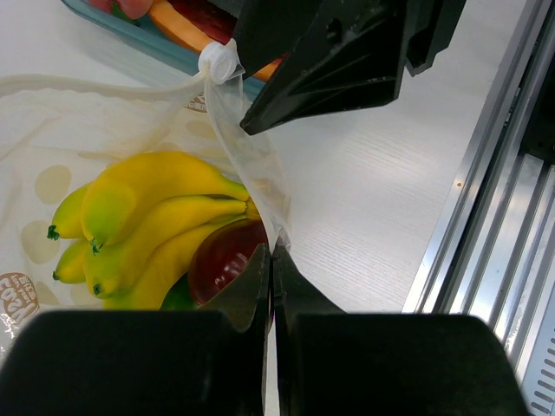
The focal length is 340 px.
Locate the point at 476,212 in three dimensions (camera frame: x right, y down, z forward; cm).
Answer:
(21.9, 0.2, 37.1)

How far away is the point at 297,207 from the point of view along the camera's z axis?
0.373 metres

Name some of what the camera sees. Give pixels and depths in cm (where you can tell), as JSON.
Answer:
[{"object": "zipper", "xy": [218, 62], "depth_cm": 16.8}, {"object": "metal rail", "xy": [504, 217], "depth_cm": 36.7}, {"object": "green fruit", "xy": [178, 295]}]

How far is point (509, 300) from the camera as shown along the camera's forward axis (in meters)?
0.349

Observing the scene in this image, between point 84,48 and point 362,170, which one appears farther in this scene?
point 84,48

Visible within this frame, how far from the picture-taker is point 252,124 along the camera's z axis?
0.570 feet

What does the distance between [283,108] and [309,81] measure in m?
0.019

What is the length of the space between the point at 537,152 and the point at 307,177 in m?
0.258

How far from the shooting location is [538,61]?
15.90 inches

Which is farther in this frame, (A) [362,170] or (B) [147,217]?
(A) [362,170]

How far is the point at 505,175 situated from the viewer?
37.6 cm

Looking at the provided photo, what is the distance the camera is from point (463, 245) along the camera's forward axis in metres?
0.365

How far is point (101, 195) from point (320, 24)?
0.497 feet

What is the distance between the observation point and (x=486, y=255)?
359 mm

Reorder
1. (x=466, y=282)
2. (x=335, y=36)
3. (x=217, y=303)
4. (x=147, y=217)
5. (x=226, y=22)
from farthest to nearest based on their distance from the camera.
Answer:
1. (x=226, y=22)
2. (x=466, y=282)
3. (x=147, y=217)
4. (x=335, y=36)
5. (x=217, y=303)

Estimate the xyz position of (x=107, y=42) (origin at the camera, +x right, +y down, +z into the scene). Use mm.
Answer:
(-216, -212, 421)

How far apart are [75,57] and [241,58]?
0.352 meters

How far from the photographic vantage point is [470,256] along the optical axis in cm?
36.0
